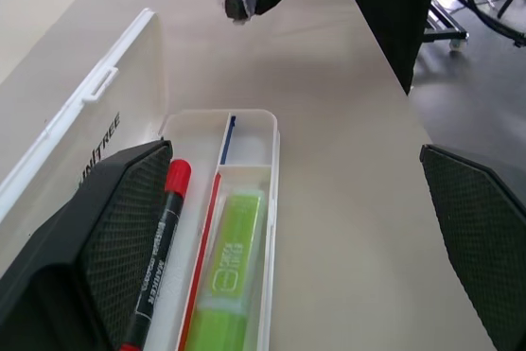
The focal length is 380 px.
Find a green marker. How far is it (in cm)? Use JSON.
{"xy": [219, 324], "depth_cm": 17.2}
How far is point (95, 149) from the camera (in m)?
0.189
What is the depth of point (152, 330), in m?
0.183
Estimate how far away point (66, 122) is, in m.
0.149
